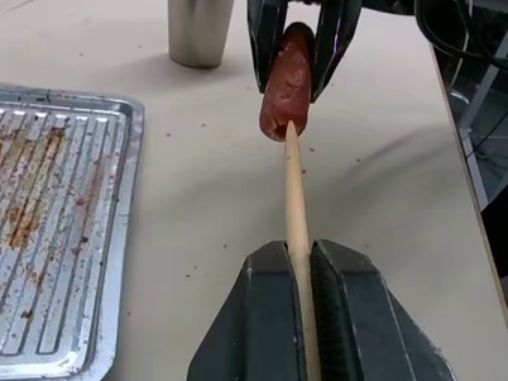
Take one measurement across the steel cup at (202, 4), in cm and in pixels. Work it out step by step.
Physical size ≈ 5.3 cm
Edges: (166, 6), (232, 4)
Apparent size = sqrt((232 - 166)^2 + (6 - 4)^2) = 66 px
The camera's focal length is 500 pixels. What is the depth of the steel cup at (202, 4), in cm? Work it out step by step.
Depth = focal length * physical size / apparent size = 500 * 5.3 / 66 = 40.2 cm
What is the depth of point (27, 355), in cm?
18.6
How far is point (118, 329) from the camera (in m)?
0.197
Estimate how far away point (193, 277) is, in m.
0.234
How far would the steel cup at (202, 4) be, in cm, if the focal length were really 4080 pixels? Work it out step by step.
Depth = focal length * physical size / apparent size = 4080 * 5.3 / 66 = 327.6 cm
